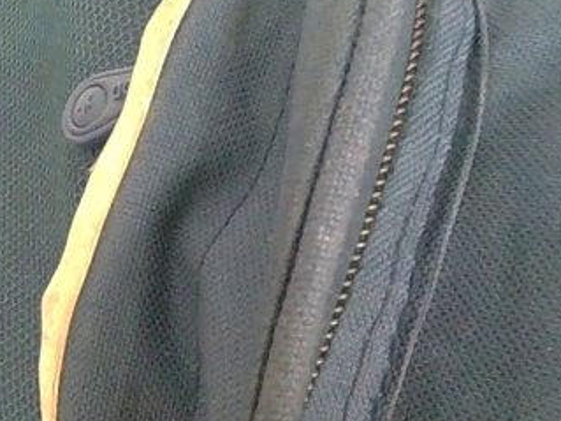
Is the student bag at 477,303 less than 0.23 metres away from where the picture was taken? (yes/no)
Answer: yes
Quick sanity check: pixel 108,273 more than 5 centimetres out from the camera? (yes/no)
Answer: yes
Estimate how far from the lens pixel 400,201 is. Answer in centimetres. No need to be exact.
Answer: In camera coordinates, pixel 400,201 has a depth of 8 centimetres.
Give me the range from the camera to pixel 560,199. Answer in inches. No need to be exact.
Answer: Pixel 560,199 is at a depth of 4 inches.
